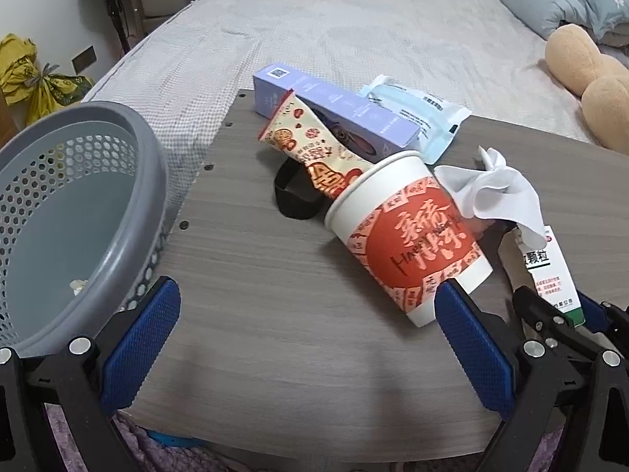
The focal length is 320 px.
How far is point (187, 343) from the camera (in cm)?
16.1
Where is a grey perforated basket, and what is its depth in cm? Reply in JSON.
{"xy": [67, 207], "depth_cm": 31.5}
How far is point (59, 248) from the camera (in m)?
0.317
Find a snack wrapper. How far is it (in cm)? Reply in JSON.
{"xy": [295, 129], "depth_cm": 21.8}
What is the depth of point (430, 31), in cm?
71.5
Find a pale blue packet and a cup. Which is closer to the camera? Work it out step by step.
Pale blue packet: pixel (438, 118), depth: about 24.8 cm
Cup: pixel (395, 219), depth: about 15.1 cm
Comparison: 15.1 < 24.8
Closer: cup
